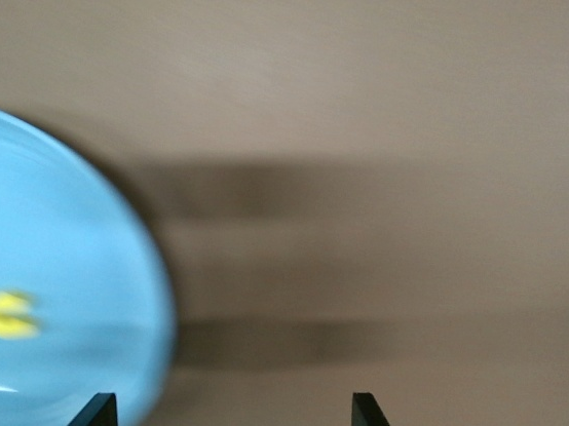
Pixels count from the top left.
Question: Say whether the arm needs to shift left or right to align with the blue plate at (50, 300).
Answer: Left.

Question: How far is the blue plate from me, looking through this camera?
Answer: 0.21 metres.

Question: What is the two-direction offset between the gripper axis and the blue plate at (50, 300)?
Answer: 0.10 metres left, 0.03 metres up.

